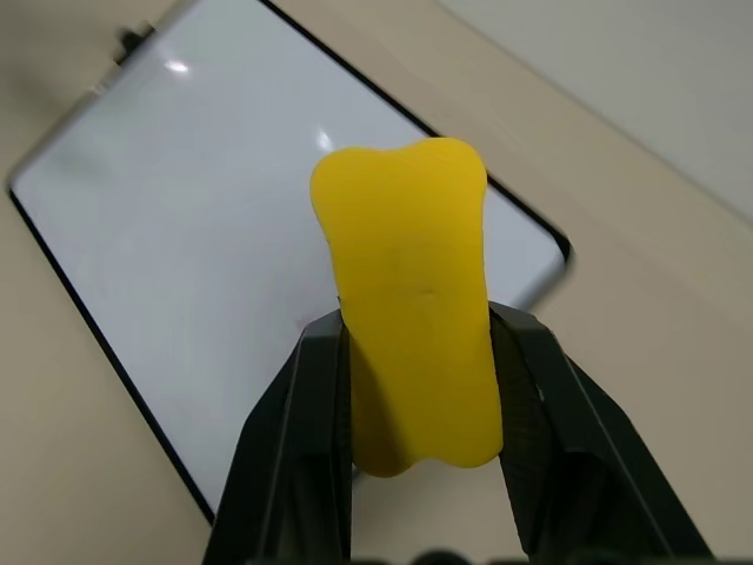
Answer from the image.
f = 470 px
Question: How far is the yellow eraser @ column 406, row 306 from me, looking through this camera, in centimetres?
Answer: 8.6 cm

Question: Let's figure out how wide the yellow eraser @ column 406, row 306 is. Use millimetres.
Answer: 27 mm

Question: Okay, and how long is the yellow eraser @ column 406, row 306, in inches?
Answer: 2.3 in

